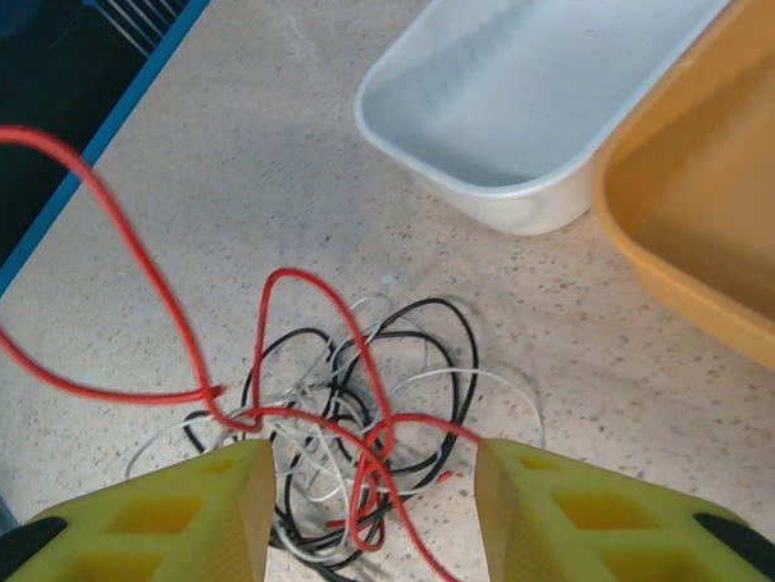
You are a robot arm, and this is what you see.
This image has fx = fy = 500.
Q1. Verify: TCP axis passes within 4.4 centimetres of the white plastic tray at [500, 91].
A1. no

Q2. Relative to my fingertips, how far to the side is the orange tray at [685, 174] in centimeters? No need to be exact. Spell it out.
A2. sixteen centimetres right

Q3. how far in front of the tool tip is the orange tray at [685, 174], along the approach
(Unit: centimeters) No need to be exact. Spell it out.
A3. nineteen centimetres

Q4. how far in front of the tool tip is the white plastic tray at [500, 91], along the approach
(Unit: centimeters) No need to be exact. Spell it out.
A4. thirty centimetres

